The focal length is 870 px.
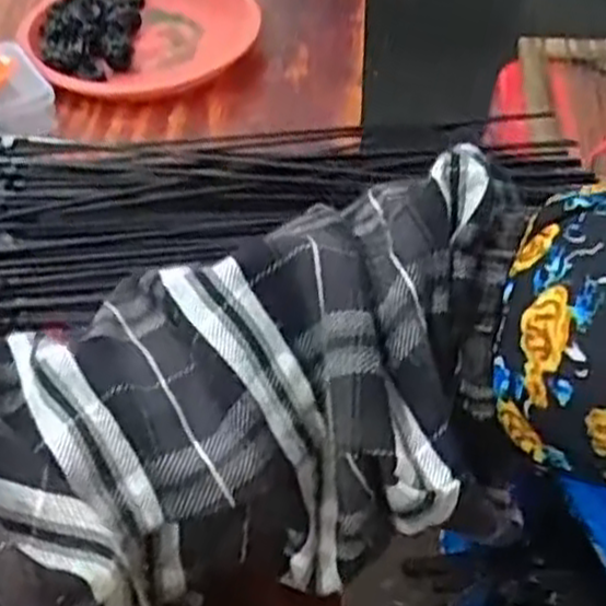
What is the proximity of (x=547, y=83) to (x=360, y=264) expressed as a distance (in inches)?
33.90

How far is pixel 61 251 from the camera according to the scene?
1.342ft

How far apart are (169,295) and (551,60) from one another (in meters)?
0.904

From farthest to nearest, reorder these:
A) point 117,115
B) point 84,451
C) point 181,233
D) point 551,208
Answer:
1. point 117,115
2. point 181,233
3. point 551,208
4. point 84,451

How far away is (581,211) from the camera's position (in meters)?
0.241

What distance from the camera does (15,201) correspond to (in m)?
0.429

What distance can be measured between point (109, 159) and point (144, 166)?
0.76 inches

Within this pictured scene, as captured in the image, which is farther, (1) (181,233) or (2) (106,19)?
(2) (106,19)

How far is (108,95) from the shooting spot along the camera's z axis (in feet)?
1.735

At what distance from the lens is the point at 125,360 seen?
0.758 feet

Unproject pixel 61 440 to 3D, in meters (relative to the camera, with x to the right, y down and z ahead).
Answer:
(-0.060, 0.034, 0.214)

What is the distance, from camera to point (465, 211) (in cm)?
24.6

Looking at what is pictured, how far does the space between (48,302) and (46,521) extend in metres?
0.212

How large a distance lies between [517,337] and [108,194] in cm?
26.4

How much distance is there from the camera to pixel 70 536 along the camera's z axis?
19.9 centimetres

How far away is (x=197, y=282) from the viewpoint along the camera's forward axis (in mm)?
235

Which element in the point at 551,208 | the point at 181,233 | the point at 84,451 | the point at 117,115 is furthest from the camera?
the point at 117,115

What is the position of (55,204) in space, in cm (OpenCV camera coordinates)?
(-12.3, -4.9, 42.9)

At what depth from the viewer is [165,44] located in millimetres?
588

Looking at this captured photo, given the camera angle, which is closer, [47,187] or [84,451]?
[84,451]

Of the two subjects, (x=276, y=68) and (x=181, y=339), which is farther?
(x=276, y=68)

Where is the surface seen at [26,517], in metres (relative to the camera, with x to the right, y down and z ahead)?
(-0.065, 0.050, 0.200)
